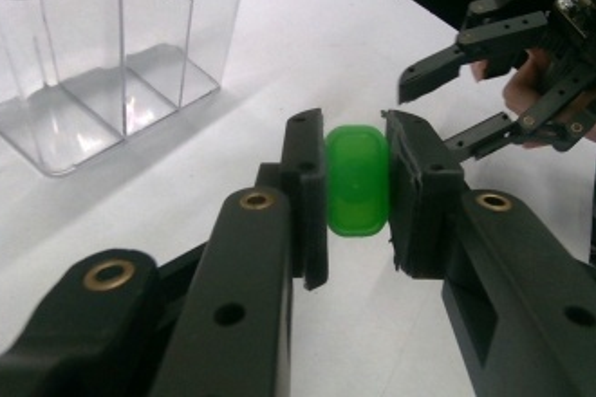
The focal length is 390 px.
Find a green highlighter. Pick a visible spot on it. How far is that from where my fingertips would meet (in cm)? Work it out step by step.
Where the fingertips would meet: at (344, 163), depth: about 10.8 cm
Green highlighter: at (356, 145), depth: about 10.2 cm
Ahead = object depth - fingertip depth = 10.2 - 10.8 = -0.6 cm
Right of the fingertips: about 0.3 cm
Down from the fingertips: about -0.5 cm
Straight-line distance = sqrt(ahead^2 + right^2 + down^2) = sqrt((-0.6)^2 + 0.3^2 + (-0.5)^2) = 0.8 cm
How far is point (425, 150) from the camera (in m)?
0.091
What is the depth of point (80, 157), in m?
0.209
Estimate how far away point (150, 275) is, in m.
0.061
